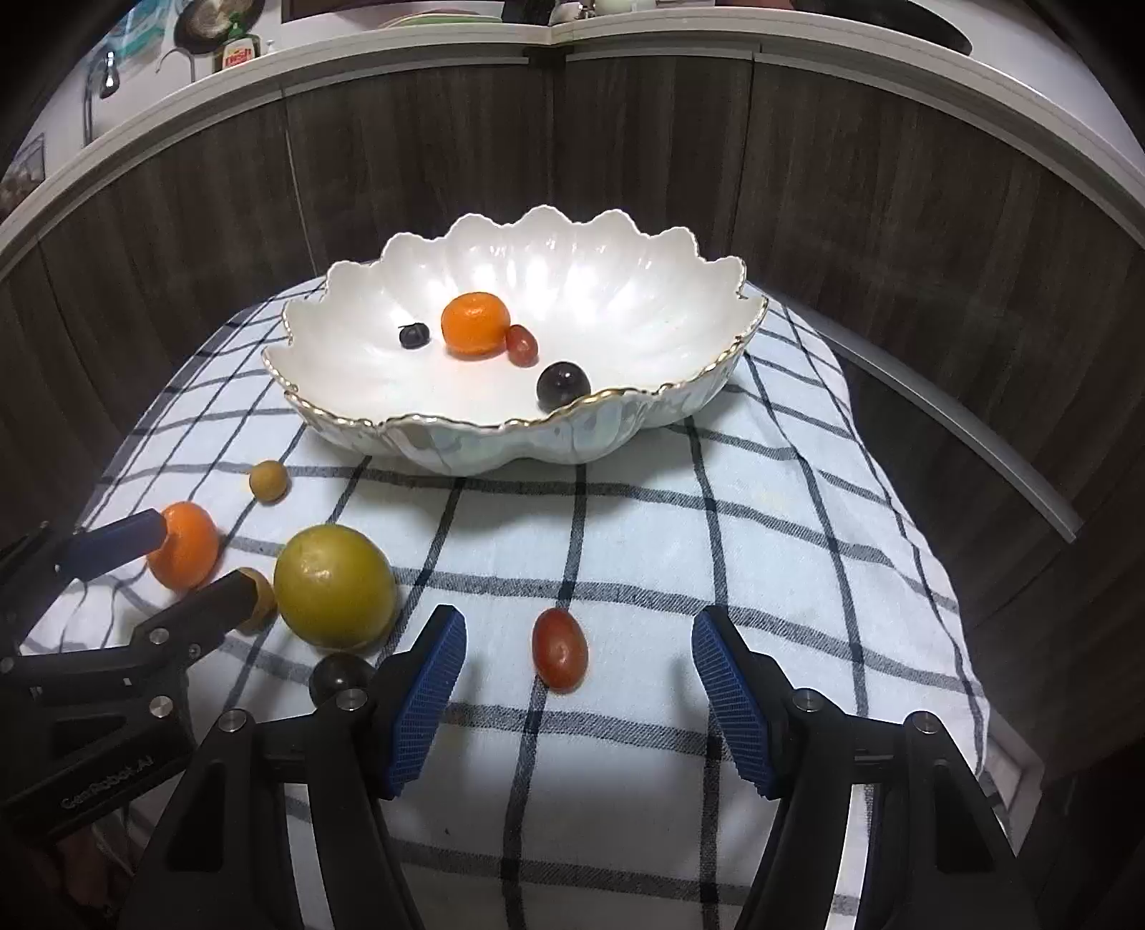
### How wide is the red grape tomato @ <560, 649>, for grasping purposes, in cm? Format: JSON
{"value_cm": 1.9}

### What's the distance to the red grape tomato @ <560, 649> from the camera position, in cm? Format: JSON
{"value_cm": 14.0}

